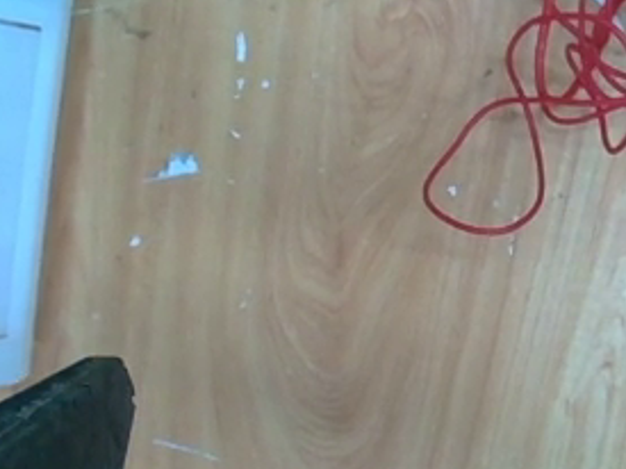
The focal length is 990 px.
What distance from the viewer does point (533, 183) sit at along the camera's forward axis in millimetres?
303

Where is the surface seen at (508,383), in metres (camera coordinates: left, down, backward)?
(-0.064, 0.048, -0.313)

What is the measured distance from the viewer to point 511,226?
305mm

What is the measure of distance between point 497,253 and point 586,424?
64 millimetres

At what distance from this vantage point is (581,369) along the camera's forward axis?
1.013ft

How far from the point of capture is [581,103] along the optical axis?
11.67 inches

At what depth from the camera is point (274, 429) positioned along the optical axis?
32.6 centimetres

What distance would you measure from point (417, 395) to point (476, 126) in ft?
0.29

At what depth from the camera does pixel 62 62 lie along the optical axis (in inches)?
11.51

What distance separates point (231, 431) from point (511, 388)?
0.09 m

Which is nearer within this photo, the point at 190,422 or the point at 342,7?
the point at 342,7

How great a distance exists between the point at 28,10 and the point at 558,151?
15.8 centimetres

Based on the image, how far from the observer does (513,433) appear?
0.32m

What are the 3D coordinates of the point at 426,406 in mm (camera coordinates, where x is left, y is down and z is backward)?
(-38, 56, -318)

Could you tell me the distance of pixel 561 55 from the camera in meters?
0.30

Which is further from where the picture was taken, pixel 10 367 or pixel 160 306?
pixel 160 306

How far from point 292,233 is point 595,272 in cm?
9.7

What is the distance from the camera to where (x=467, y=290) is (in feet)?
1.02

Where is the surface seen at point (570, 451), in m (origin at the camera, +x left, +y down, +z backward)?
(-0.085, 0.071, -0.313)

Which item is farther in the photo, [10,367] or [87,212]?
[87,212]

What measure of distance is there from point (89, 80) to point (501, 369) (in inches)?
6.27
